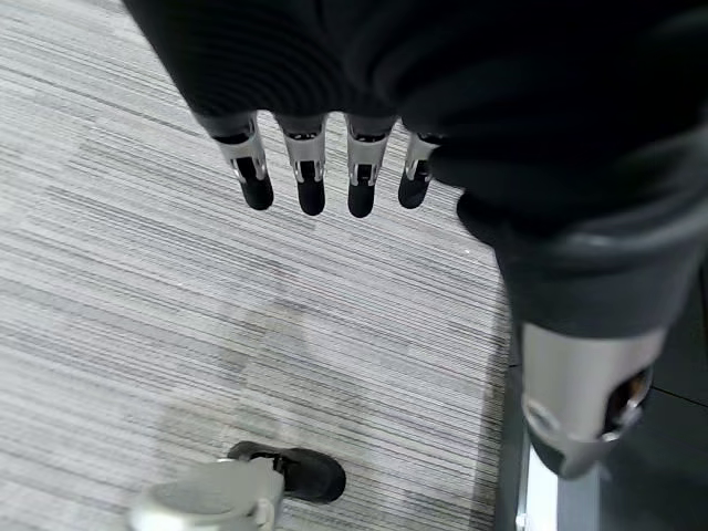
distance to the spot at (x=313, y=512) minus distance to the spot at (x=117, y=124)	-15 centimetres.
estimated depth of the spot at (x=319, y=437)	57 centimetres.
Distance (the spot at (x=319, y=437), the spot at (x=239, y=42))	59 centimetres.
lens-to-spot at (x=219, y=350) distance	58 centimetres.
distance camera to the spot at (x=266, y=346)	60 centimetres.
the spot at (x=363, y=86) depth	7 centimetres.
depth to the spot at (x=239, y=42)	6 centimetres.
